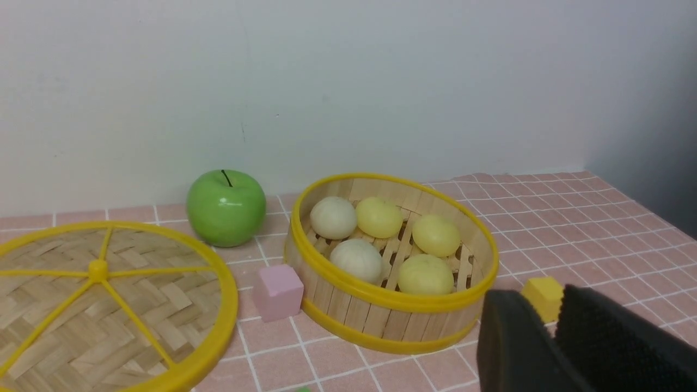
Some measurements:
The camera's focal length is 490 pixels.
How far is point x=100, y=364 from where the picture was taken? I need it in centimetres. Reply in plain English.
34.8cm or so.
From where the camera stands, is point x=183, y=359 or point x=303, y=154 closer? Reply in plain English.
Closer: point x=183, y=359
What's the distance to point x=311, y=51 from the camera position? I need it in centimetres. Reply in plain English.
Roughly 54.2cm from the viewpoint.
Do you think point x=159, y=195 or point x=356, y=144 is closer to the camera? Reply in plain English.
Point x=159, y=195 is closer to the camera.
So how far away from us is point x=389, y=103 in this picture? I need it in centimetres. Reply in plain English.
Depth: 63.2cm.
How much is the distance from point x=183, y=359 to point x=356, y=144? I need it in centimetres. Reply in plain English.
approx 36.1cm
